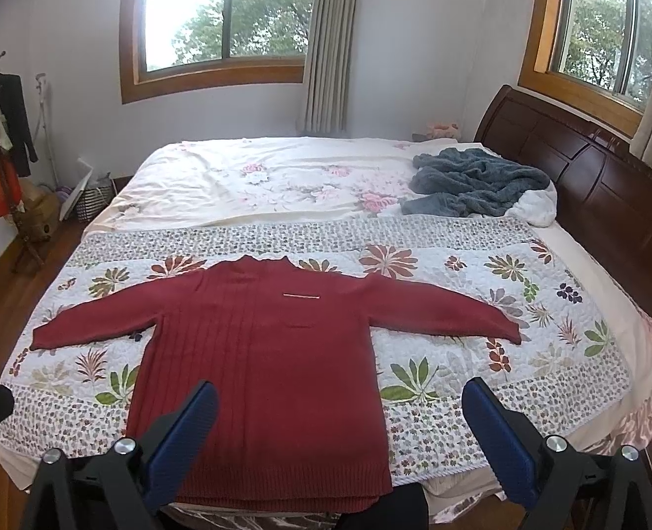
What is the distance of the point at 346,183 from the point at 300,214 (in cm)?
29.7

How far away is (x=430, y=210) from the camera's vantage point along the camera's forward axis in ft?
3.22

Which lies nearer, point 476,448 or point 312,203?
point 476,448

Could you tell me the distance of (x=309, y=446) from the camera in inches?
16.35

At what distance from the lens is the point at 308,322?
2.019ft

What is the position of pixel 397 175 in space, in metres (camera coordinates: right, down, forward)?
(0.301, -0.389, 1.247)

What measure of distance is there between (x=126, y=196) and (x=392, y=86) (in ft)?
5.72

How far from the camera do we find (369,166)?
1323 mm

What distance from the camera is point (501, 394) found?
1.591 feet

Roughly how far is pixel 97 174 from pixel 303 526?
2.76m

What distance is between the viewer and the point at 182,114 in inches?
74.31

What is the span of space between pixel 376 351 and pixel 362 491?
274mm

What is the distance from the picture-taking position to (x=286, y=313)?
632mm

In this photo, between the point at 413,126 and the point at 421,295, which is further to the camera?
the point at 413,126

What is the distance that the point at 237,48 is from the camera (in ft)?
5.71

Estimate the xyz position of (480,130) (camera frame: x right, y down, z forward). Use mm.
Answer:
(924, -852, 1564)

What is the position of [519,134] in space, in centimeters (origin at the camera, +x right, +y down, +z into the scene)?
(99.6, -71.8, 126.1)

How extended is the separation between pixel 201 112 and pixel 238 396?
2118 mm

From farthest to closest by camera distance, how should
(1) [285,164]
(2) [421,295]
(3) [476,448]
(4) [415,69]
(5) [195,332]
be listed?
(4) [415,69] → (1) [285,164] → (2) [421,295] → (5) [195,332] → (3) [476,448]

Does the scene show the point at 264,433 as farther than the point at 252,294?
No

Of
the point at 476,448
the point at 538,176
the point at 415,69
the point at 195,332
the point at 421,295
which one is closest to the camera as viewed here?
the point at 476,448

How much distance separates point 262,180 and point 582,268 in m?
1.22

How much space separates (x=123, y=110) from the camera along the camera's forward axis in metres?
1.76
